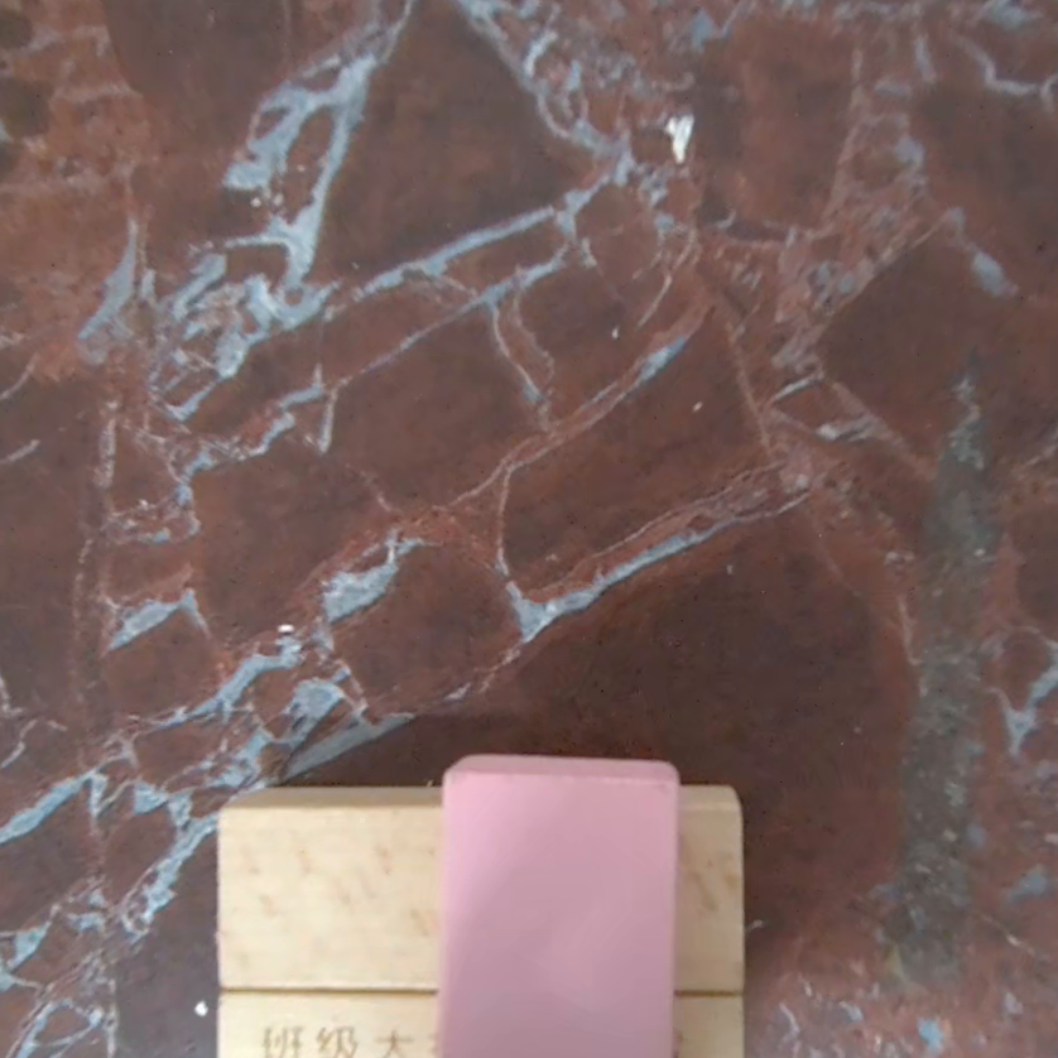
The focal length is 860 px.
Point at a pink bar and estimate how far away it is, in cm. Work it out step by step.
Position in the image: (561, 828)
Endpoints: (438, 1025), (672, 1030)
Apparent span = sqrt((672 - 438)^2 + (1030 - 1025)^2) = 234 px
Physical span ≈ 2.9 cm
Depth = focal length * physical span / apparent span = 860 * 2.9 / 234 = 10.7 cm
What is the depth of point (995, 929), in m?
0.132
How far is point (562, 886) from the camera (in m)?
0.107
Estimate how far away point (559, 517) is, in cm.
13.6
